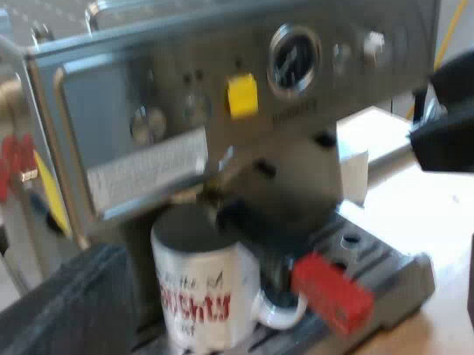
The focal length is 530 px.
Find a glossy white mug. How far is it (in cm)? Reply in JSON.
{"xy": [214, 302], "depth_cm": 41.1}
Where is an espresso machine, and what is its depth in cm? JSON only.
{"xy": [211, 66], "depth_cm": 29.8}
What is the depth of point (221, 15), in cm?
29.2
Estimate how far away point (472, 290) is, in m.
0.12
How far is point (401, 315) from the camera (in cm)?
51.5
